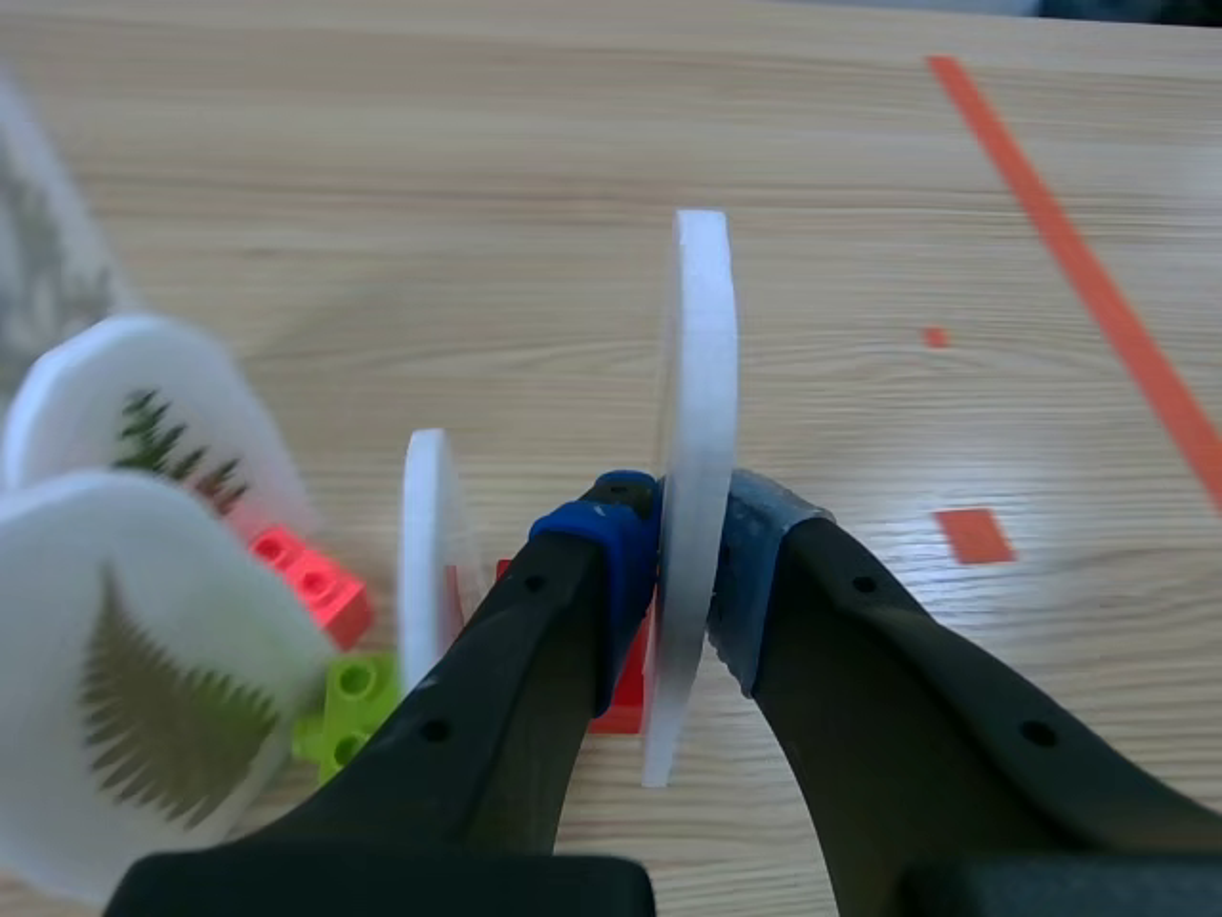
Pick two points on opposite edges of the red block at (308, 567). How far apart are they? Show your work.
True size ≈ 3.4 cm
Edges: (272, 527), (366, 631)
Size in the image = √((366 - 272)² + (631 - 527)²) = 140 px
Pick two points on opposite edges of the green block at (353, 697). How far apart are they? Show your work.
True size ≈ 2.9 cm
Edges: (300, 759), (391, 654)
Size in the image = √((391 - 300)² + (759 - 654)²) = 139 px
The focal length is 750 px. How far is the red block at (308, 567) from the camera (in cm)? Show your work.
Depth = focal length × true size / size in the image = 750 × 3.4 / 140 = 18.2 cm
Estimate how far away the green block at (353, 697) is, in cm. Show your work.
Depth = focal length × true size / size in the image = 750 × 2.9 / 139 = 15.6 cm
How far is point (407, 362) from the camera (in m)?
0.258
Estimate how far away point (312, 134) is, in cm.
33.3
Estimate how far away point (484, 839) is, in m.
0.072
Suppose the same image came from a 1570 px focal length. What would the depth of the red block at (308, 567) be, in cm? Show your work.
Depth = focal length × true size / size in the image = 1570 × 3.4 / 140 = 38.1 cm
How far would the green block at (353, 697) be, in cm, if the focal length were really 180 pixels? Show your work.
Depth = focal length × true size / size in the image = 180 × 2.9 / 139 = 3.8 cm
